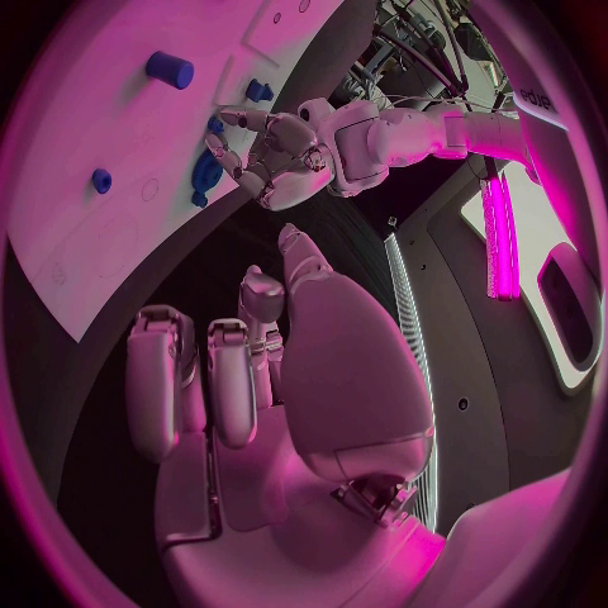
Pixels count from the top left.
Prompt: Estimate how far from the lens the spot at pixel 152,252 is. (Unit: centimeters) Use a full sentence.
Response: The camera is separated from the spot at pixel 152,252 by 20cm.

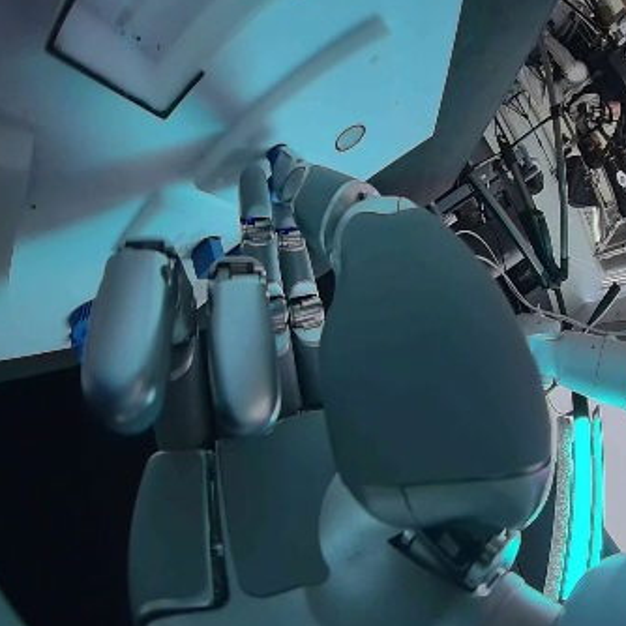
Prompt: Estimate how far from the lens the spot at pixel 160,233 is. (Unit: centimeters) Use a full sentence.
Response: The camera is separated from the spot at pixel 160,233 by 14cm.

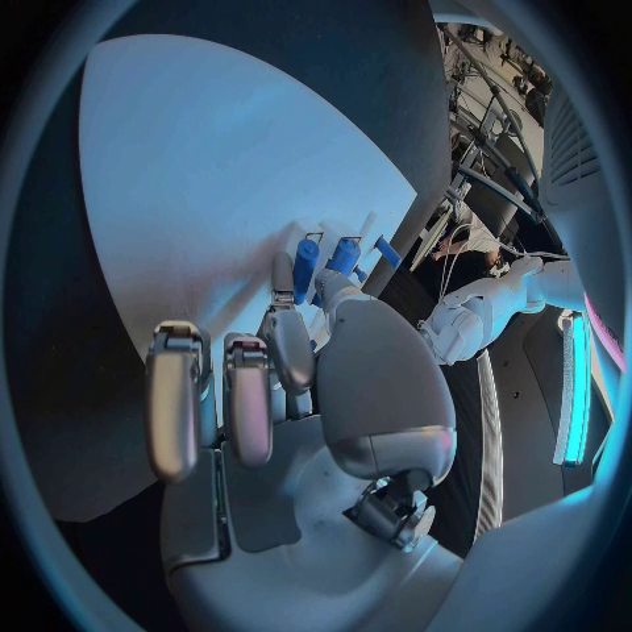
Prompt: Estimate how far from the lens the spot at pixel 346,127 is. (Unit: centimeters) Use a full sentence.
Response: The camera is separated from the spot at pixel 346,127 by 9cm.

